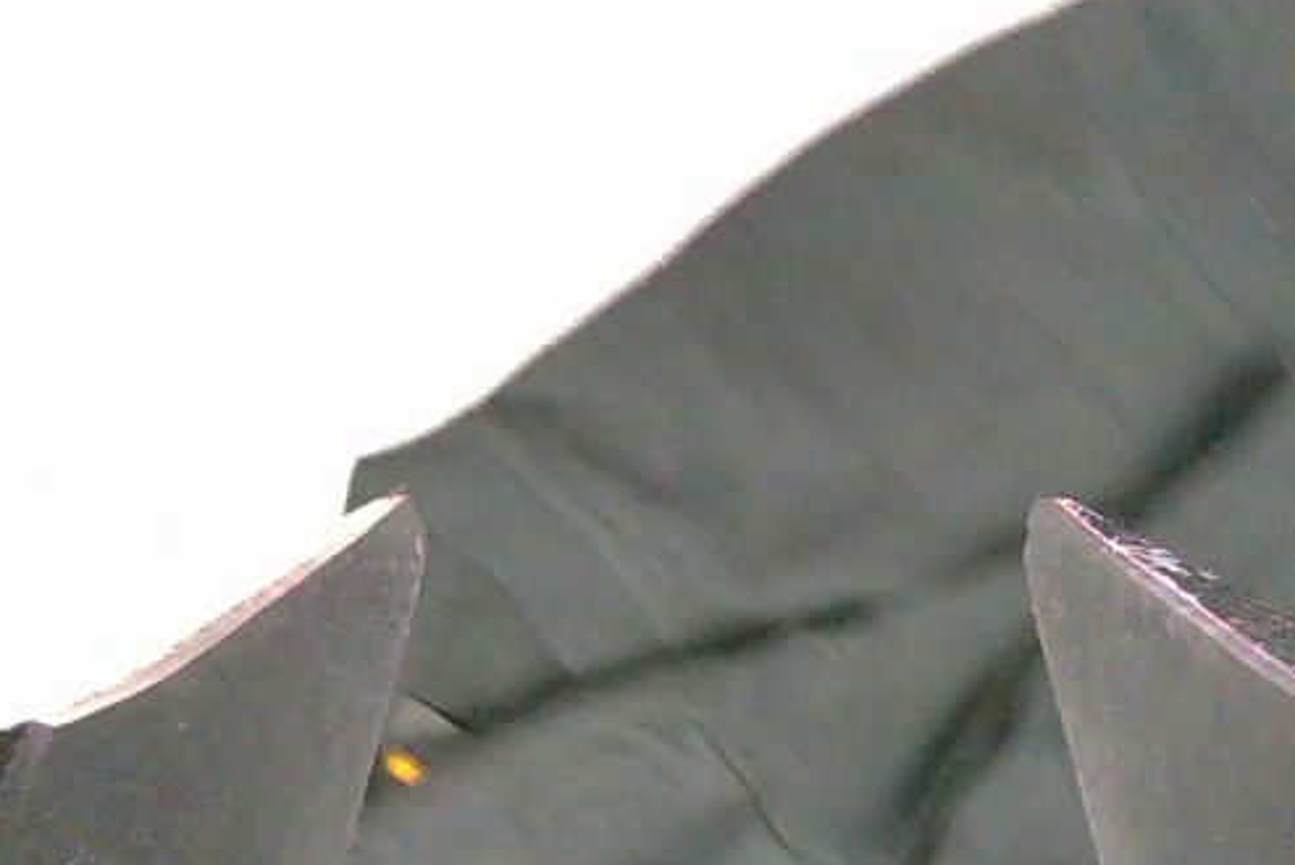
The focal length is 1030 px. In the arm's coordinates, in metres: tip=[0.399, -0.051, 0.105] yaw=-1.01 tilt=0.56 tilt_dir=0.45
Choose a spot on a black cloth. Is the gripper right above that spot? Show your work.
Black cloth: pixel (1193, 261)
Spot straight below the gripper: (697, 351)
Error right in the picture ≈ 0.113 m
Error up in the picture ≈ 0.020 m
Picture right, in the arm's axes = (cos(yaw), sin(yaw)) = (cos(-1.01), sin(-1.01)) = (0.532, -0.847)
Picture up, in the arm's axes = (-sin(yaw), cos(yaw)) = (0.847, 0.532)
Move = error right × picture right + error up × picture up = 0.113 × (0.532, -0.847) + 0.020 × (0.847, 0.532) = (0.077, -0.085) m
Target = tip + move = (0.399, -0.051) + (0.077, -0.085) = (0.476, -0.136) m
Distance to move = √(0.077² + (-0.085)²) = 0.115 m
Lined up (within 0.02 m)? 0.115 ≥ 0.02, so no
